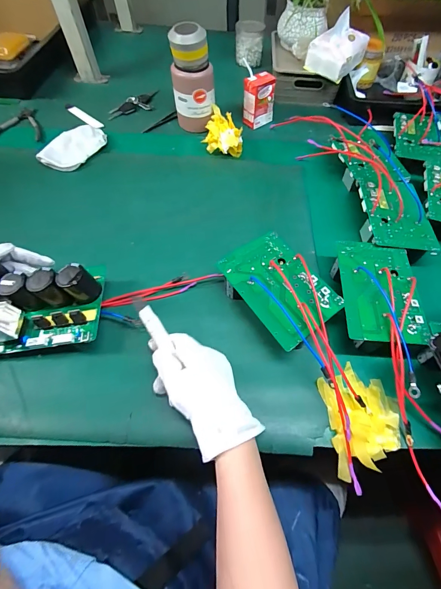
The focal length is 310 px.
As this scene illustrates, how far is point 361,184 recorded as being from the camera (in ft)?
1.717

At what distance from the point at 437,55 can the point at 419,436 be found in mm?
964

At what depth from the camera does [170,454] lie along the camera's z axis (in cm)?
61.2

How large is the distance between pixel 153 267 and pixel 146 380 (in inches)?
6.78

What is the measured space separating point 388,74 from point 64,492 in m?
1.140

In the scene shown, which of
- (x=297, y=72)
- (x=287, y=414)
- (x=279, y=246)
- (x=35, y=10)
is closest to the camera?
(x=287, y=414)

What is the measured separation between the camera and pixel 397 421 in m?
0.395

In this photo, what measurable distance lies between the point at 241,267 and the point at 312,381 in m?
0.181

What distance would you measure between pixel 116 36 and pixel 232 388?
1.134 m

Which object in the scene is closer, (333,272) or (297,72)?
(333,272)

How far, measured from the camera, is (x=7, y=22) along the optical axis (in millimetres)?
824

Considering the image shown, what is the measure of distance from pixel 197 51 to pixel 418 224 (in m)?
0.519

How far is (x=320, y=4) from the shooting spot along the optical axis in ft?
2.027

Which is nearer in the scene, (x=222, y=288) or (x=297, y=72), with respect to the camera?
(x=222, y=288)

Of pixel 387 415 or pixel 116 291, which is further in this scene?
pixel 116 291

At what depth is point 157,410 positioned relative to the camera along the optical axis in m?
0.432

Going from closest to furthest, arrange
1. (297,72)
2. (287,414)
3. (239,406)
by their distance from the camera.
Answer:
(239,406) < (287,414) < (297,72)

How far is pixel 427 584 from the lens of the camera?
867 mm

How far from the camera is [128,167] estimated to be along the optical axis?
0.645 metres

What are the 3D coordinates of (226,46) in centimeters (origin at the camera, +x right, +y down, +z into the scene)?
(1.5, -74.5, 82.4)

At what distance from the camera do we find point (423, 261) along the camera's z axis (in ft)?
1.678

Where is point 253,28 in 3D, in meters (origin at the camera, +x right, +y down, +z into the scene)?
(0.091, -0.747, 0.756)

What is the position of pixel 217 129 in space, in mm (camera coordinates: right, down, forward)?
(-6, -352, 618)
